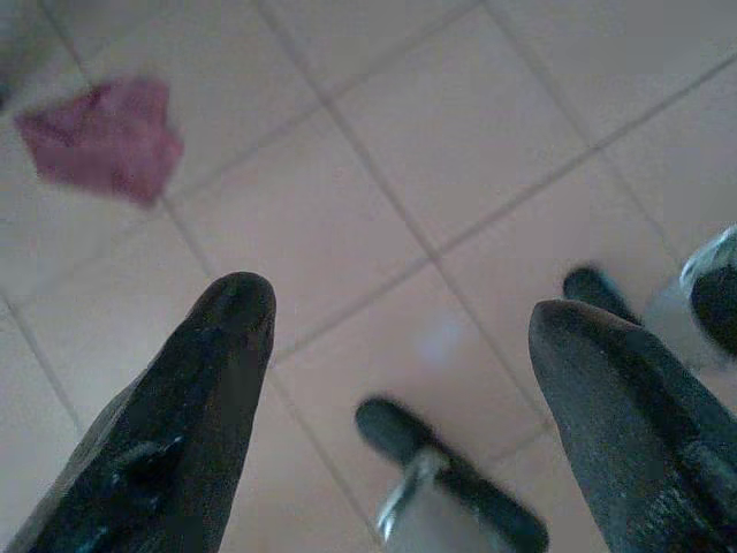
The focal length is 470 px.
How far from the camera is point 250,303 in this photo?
0.090m

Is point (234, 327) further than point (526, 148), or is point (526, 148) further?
point (526, 148)

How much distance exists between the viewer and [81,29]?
0.816 meters

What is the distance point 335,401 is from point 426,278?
0.749 feet

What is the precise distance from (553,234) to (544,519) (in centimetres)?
40.9

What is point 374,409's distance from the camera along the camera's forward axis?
0.680 meters

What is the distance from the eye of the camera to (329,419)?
0.697 meters

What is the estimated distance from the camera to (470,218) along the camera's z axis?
695 mm

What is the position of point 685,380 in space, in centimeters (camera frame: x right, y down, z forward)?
(4.5, 1.6, 6.6)

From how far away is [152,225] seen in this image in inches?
29.22

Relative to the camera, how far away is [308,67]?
738mm

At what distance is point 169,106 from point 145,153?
3.42 inches

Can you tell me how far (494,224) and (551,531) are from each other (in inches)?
17.67

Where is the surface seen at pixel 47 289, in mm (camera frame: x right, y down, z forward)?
(-515, 29, 749)

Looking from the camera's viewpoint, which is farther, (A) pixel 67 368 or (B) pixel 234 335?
(A) pixel 67 368

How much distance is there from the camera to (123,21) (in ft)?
2.641

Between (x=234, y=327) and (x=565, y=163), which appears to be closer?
(x=234, y=327)

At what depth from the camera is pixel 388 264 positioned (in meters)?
0.701

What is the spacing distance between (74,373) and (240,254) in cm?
32.6

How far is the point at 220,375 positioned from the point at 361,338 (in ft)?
2.085

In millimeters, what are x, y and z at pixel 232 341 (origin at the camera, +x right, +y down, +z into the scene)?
(-22, 11, 75)
